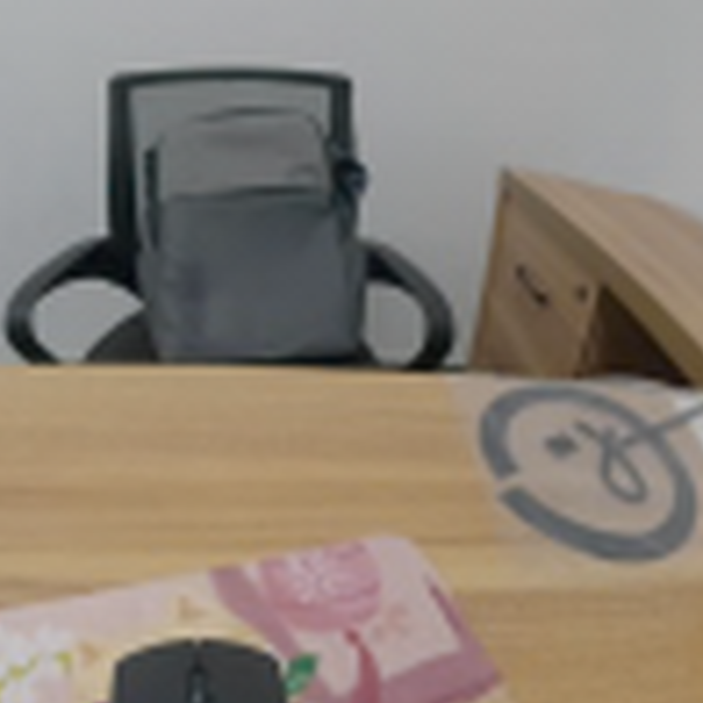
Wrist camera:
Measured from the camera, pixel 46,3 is 1154 mm away.
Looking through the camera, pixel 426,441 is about 381 mm away.
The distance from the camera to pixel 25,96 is 1252 mm.
